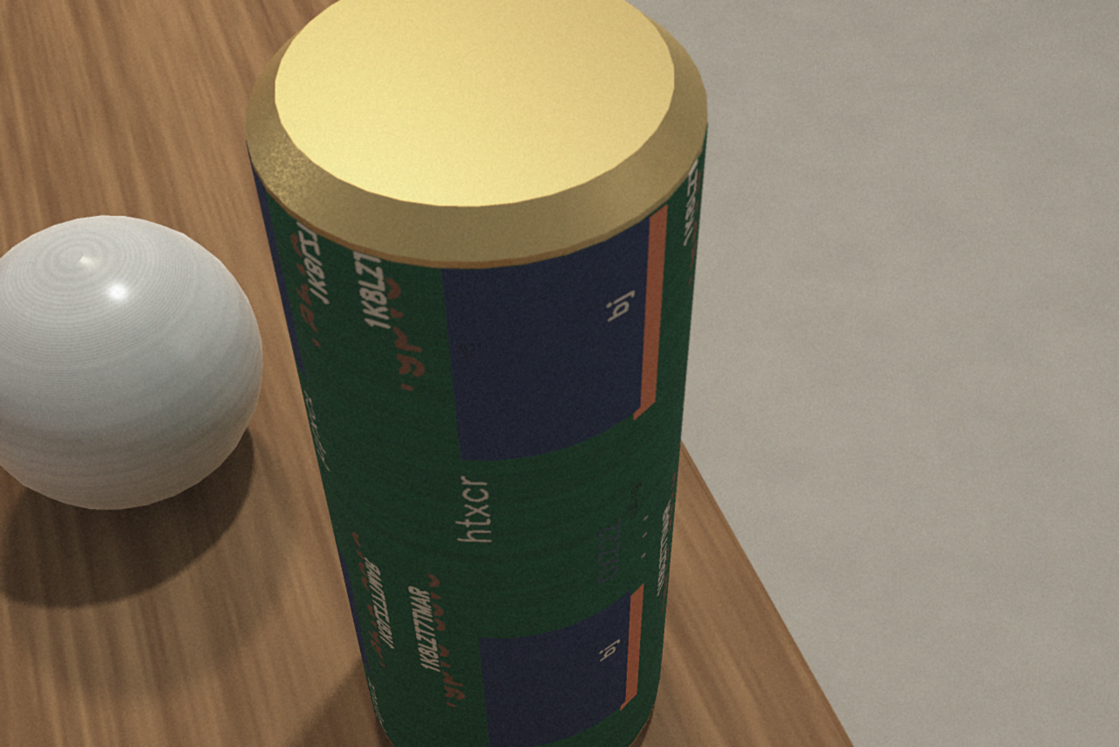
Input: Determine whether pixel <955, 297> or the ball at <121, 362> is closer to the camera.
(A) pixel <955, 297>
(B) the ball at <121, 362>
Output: B
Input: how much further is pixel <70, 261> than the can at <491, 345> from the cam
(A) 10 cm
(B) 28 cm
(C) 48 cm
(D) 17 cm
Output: A
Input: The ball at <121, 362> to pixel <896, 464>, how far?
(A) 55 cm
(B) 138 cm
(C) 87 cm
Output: C
